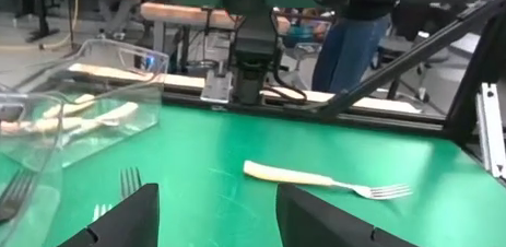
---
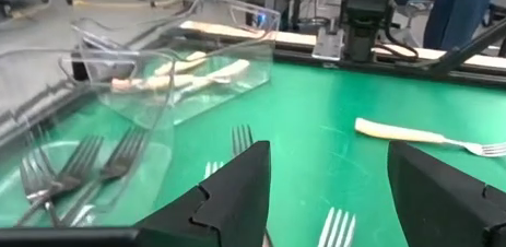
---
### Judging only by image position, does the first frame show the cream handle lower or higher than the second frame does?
Lower

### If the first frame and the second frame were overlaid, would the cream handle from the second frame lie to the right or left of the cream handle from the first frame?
Right

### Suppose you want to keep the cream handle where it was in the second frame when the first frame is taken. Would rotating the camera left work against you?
No

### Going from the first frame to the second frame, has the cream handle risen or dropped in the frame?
Risen

